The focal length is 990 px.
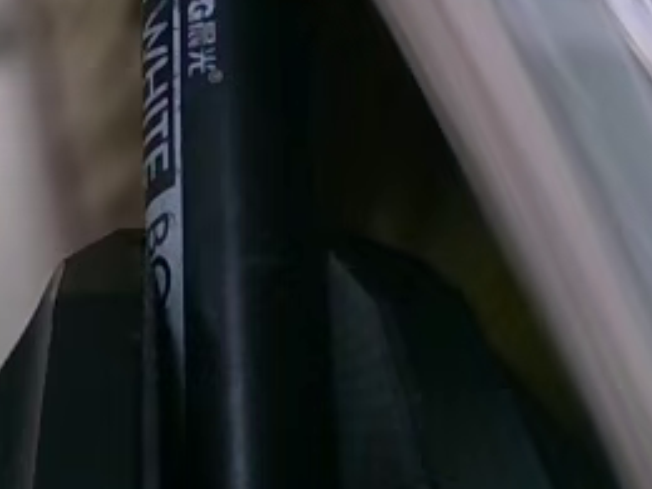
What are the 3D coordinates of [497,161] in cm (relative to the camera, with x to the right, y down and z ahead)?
(1.3, -0.6, 7.9)

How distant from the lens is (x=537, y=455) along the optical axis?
68 mm

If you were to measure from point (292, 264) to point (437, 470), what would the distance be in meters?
0.03

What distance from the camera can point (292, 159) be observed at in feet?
0.29

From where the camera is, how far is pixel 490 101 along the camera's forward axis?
7.8 centimetres

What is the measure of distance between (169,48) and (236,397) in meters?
0.03

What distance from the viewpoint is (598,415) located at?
79 millimetres

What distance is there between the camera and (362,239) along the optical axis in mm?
87

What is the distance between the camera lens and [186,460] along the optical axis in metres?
0.08

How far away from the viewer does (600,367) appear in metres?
0.08

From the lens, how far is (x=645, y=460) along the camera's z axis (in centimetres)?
7.8

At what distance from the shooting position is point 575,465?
6.9 centimetres

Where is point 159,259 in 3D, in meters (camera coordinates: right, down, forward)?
(-0.015, 0.001, 0.086)

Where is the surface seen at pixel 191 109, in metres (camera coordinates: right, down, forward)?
(-0.012, -0.012, 0.088)
